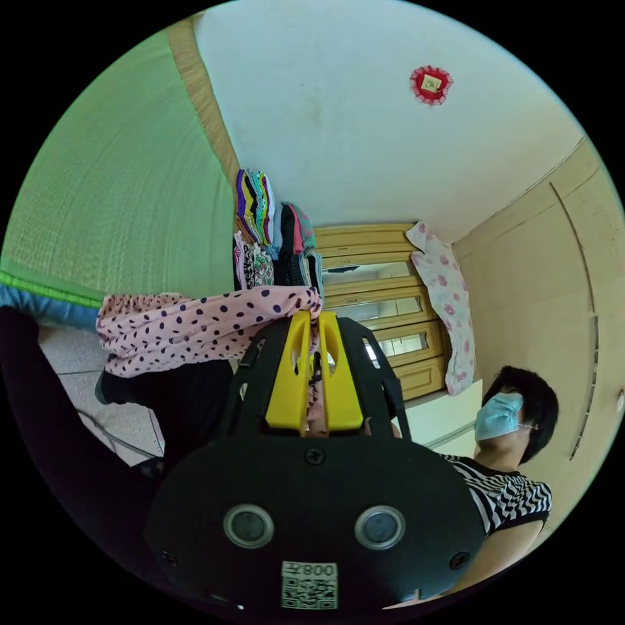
- From where this photo was taken, how far away is the surface at (413, 263)? Reply in plain English.
- Maybe 6.5 ft.
- Tell me how far it is between the surface at (232, 219) and the surface at (226, 250). Reply in plain English.
- Best guess: 0.8 ft.
- How far is the surface at (370, 183) from me, looking through this camera? Reply in plain English.
- 4.6 ft from the camera.
- Between the surface at (458, 396) and the surface at (370, 183), how far is it? Reply in plain English.
- Somewhere around 8.5 ft.
